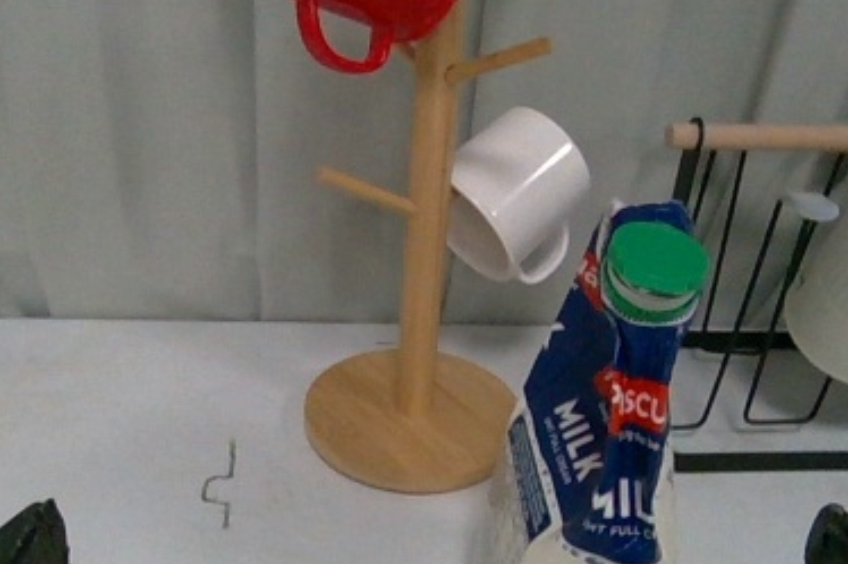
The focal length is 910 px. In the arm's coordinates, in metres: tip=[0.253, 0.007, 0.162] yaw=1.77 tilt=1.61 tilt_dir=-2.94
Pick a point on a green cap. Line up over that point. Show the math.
Green cap: at (651, 275)
Spot straight below the gripper: below the picture
Offset right in the picture ≈ 0.084 m
Offset up in the picture ≈ 0.160 m
Picture right, in the arm's axes = (cos(yaw), sin(yaw)) = (cos(1.77), sin(1.77)) = (-0.198, 0.980)
Picture up, in the arm's axes = (-sin(yaw), cos(yaw)) = (-0.980, -0.198)
Move = offset right × picture right + offset up × picture up = 0.084 × (-0.198, 0.980) + 0.160 × (-0.980, -0.198) = (-0.173, 0.051) m
Target = tip + move = (0.253, 0.007) + (-0.173, 0.051) = (0.080, 0.058) m
Length of the move = √((-0.173)² + 0.051²) = 0.180 m
Already lined up (within 0.02 m)? 0.180 ≥ 0.02, so no
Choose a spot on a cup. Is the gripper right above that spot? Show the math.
Cup: at (522, 177)
Spot straight below the gripper: below the picture
Offset right in the picture ≈ 0.087 m
Offset up in the picture ≈ 0.357 m
Picture right, in the arm's axes = (cos(yaw), sin(yaw)) = (cos(1.77), sin(1.77)) = (-0.198, 0.980)
Picture up, in the arm's axes = (-sin(yaw), cos(yaw)) = (-0.980, -0.198)
Move = offset right × picture right + offset up × picture up = 0.087 × (-0.198, 0.980) + 0.357 × (-0.980, -0.198) = (-0.367, 0.015) m
Target = tip + move = (0.253, 0.007) + (-0.367, 0.015) = (-0.114, 0.022) m
Length of the move = √((-0.367)² + 0.015²) = 0.367 m
Lined up (within 0.02 m)? 0.367 ≥ 0.02, so no
